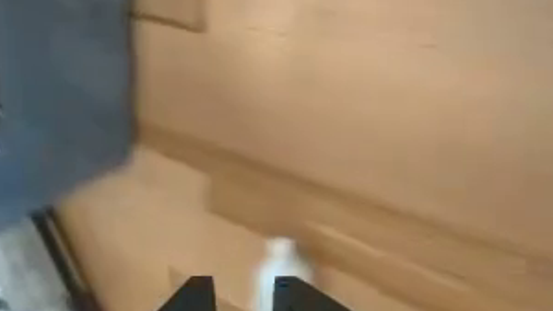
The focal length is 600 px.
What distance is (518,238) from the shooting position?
0.130m

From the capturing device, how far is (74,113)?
185 mm

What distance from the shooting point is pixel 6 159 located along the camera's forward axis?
6.48 inches

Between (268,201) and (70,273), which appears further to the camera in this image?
(70,273)

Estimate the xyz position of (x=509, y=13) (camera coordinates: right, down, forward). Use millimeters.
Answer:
(43, -26, 121)

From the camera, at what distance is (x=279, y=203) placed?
172mm

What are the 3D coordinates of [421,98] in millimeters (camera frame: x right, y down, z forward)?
(31, -12, 136)

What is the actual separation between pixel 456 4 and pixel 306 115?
46 millimetres

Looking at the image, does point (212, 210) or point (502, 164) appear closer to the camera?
point (502, 164)

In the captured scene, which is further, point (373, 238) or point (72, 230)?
point (72, 230)

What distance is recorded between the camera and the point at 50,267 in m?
0.249

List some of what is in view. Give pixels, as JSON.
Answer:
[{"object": "stray bottle", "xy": [266, 271]}]

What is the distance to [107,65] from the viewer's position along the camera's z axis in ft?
0.635

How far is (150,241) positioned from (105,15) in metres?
0.085

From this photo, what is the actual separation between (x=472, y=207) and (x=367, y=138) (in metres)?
0.029

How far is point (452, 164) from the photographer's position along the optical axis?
0.444 ft

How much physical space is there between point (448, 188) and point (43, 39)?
0.116m

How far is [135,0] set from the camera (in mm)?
191
